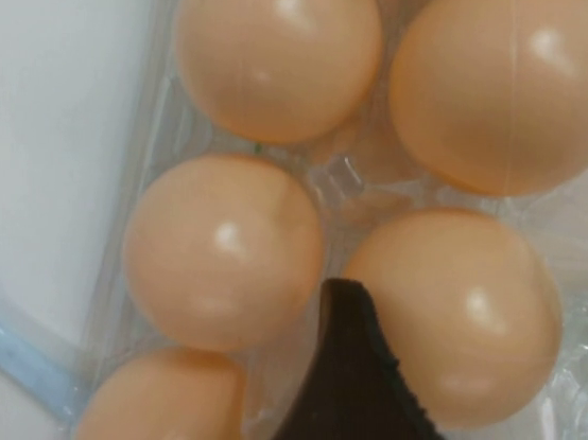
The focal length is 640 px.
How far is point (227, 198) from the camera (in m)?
0.136
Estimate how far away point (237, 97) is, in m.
0.132
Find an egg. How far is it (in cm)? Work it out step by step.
Pixel: (455, 314)
Endpoints: (411, 214), (524, 406)
Size in the image = sqrt((524 - 411)^2 + (406 - 214)^2) = 223 px
Physical size: about 4.1 cm
Distance = focal length * physical size / size in the image = 640 * 4.1 / 223 = 11.8 cm
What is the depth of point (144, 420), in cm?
13.9
